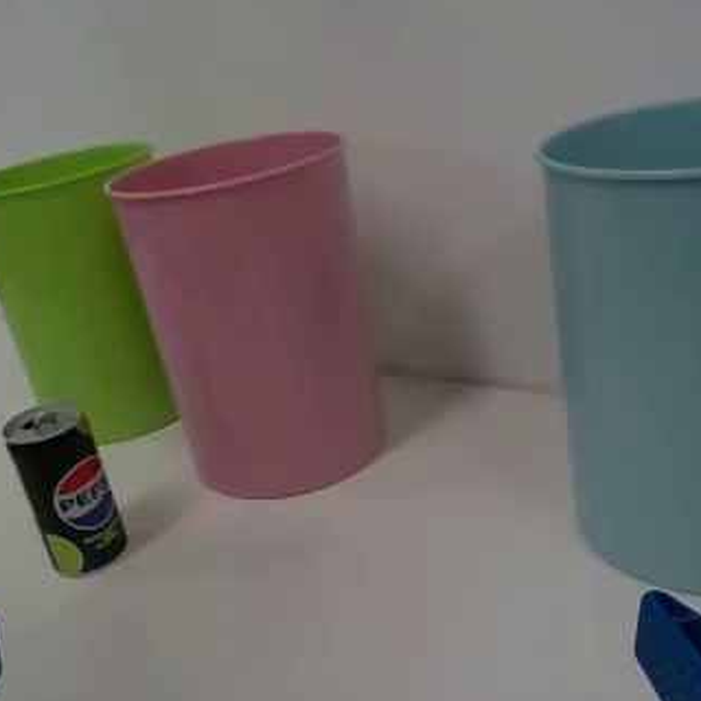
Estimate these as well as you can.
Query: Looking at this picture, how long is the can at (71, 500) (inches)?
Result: 4.4
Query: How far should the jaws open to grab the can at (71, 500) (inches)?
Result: 1.9
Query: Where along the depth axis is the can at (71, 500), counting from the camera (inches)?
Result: 21.1
